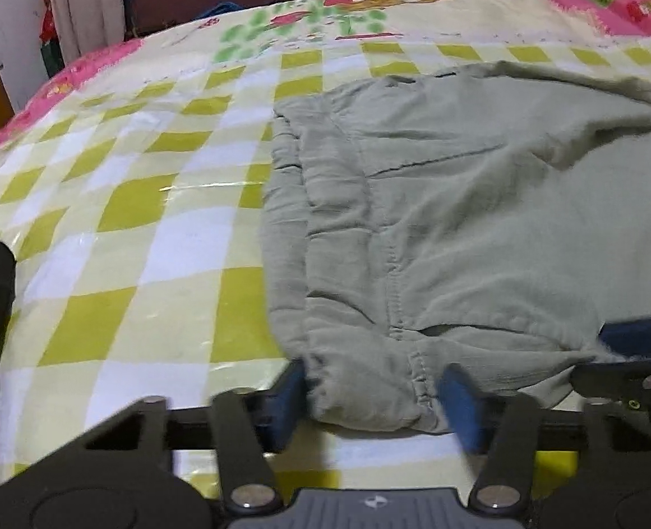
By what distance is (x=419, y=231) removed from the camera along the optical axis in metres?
0.22

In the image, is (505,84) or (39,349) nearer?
(39,349)

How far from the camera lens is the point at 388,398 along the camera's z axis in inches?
5.41

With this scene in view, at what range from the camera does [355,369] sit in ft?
0.46

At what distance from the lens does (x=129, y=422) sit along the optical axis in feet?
0.29

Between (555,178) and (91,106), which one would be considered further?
(91,106)

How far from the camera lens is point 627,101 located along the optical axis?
12.78 inches

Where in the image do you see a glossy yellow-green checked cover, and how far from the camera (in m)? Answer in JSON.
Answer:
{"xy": [136, 199], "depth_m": 0.285}

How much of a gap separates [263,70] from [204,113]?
0.13 meters

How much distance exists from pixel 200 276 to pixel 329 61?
39.7 cm

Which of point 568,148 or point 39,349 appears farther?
point 568,148

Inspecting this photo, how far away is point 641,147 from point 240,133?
353mm

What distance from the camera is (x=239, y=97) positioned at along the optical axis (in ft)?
1.50

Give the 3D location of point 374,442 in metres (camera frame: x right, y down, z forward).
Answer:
(0.016, 0.062, 0.137)

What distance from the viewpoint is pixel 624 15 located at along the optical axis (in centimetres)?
57.2

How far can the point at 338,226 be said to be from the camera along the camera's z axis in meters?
0.22

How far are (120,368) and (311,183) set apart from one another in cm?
14.9

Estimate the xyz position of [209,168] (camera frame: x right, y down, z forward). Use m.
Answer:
(-0.089, -0.073, 0.306)
